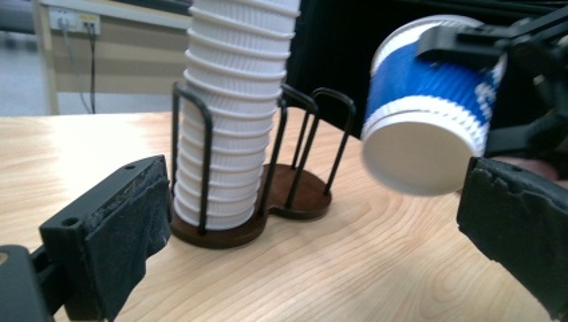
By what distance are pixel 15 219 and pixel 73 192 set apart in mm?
49

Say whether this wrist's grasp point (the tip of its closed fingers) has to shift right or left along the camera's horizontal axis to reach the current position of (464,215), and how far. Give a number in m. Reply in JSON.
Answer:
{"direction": "right", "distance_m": 0.046}

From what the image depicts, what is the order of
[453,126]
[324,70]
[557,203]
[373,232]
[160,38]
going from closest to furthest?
[557,203]
[453,126]
[373,232]
[160,38]
[324,70]

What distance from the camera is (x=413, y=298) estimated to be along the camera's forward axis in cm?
26.0

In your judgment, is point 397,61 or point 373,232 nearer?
point 397,61

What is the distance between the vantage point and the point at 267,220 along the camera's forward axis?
0.310 m

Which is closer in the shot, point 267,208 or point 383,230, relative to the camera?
point 267,208

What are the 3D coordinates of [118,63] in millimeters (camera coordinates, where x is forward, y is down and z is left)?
(1366, -461, 783)

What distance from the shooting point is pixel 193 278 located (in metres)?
0.226

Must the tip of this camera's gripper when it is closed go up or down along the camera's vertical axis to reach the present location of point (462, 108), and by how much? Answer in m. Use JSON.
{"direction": "up", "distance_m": 0.028}

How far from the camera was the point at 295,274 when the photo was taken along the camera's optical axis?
25.3 cm

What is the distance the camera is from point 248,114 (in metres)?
0.219

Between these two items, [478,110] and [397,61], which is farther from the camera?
[397,61]

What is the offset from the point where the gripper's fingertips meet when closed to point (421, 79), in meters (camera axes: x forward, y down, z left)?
(0.038, -0.044, -0.061)

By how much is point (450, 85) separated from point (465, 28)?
0.035 m

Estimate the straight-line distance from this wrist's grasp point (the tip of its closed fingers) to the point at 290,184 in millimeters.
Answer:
254

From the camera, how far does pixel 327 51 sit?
1.559m

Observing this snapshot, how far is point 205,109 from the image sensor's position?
0.677ft

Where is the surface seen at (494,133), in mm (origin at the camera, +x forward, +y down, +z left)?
(191, -18, -139)

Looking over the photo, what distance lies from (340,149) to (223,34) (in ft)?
0.642

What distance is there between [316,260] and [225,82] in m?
0.180

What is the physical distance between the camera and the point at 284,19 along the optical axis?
199 mm

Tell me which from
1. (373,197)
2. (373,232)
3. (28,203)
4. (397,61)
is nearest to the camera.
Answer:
(397,61)

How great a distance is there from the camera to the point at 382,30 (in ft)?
4.232

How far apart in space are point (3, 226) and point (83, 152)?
0.427 ft

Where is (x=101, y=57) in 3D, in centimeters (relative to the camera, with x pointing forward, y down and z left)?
(130.7, -47.2, 82.9)

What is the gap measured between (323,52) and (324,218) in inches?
54.86
